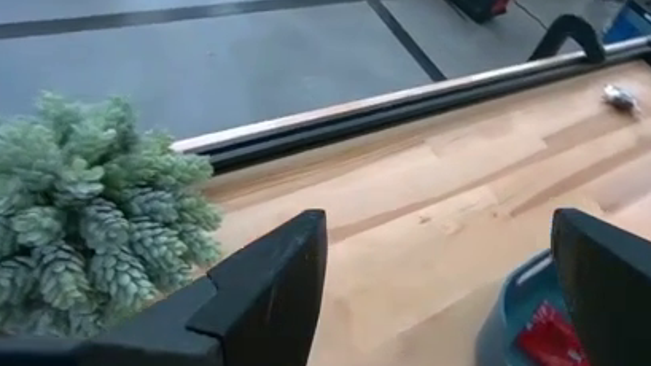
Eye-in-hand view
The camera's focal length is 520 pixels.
<question>Tell me how far into the scene the fuzzy green plant sits, measured from the camera. I need it in cm. Format: JSON</question>
<answer>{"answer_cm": 23.8}</answer>
<question>Is the fuzzy green plant leftward or rightward of the gripper? Format: JSON</question>
<answer>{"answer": "left"}</answer>
